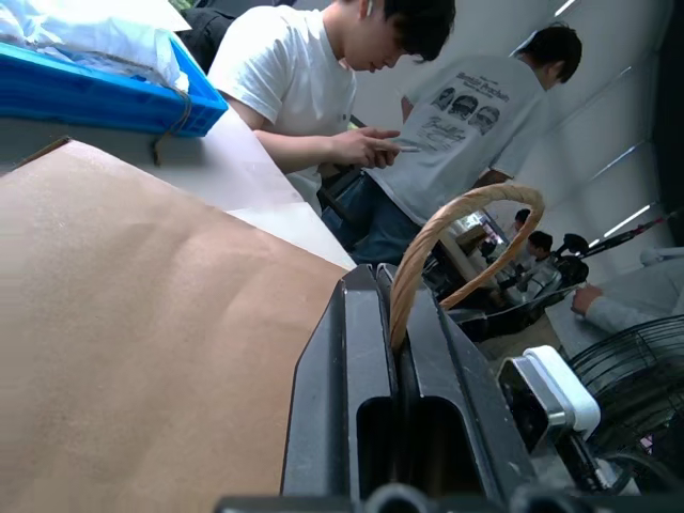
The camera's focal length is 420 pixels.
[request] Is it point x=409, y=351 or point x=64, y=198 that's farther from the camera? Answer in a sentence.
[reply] Point x=64, y=198, it's more distant.
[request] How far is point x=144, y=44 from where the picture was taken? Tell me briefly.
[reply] Depth: 39.9 cm.
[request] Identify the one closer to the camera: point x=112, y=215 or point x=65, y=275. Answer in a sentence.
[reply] That's point x=65, y=275.
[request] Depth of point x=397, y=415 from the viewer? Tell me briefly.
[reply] Looks like 6.2 cm.
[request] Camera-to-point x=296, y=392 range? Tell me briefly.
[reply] Roughly 6.0 cm from the viewpoint.
